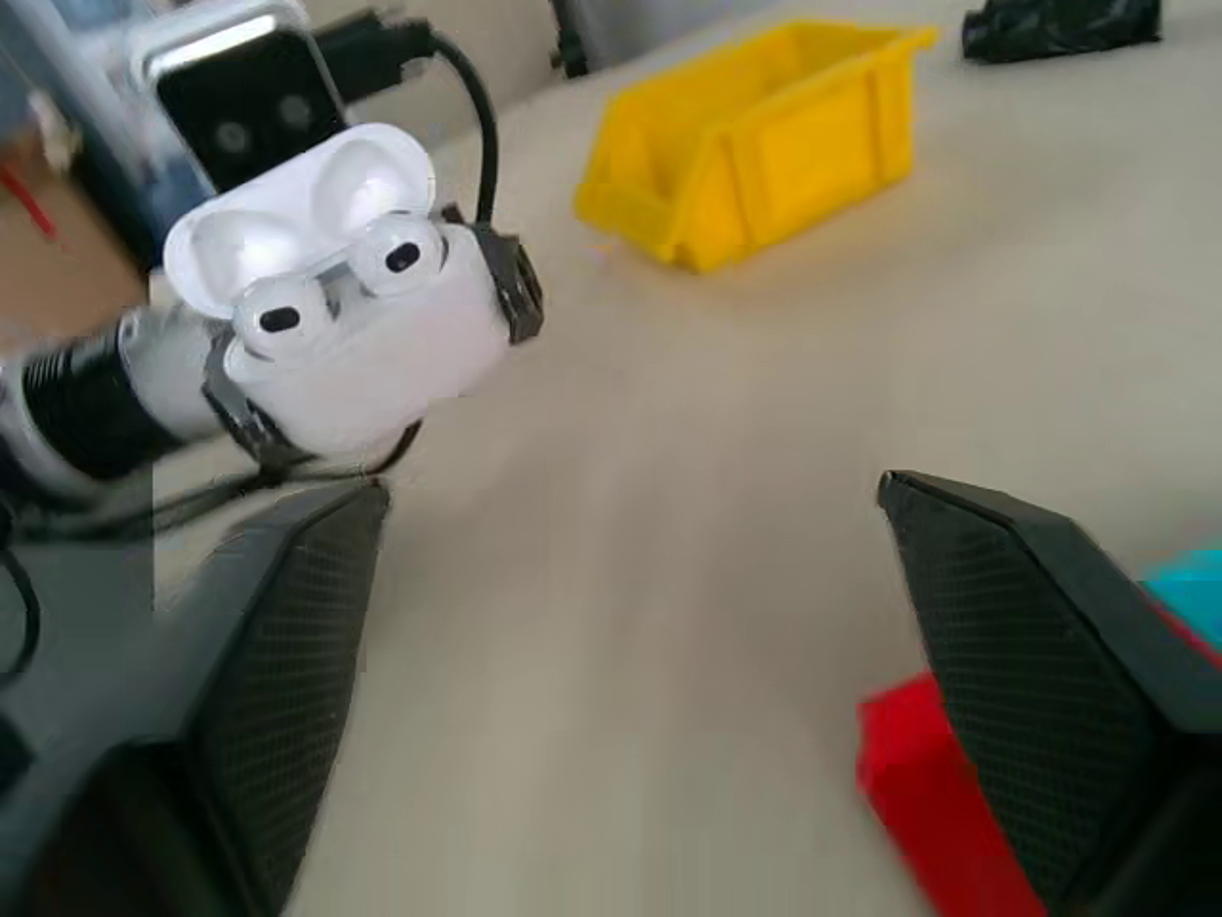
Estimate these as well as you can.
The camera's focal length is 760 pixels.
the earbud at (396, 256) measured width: 2 centimetres
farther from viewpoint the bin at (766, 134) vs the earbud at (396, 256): the bin
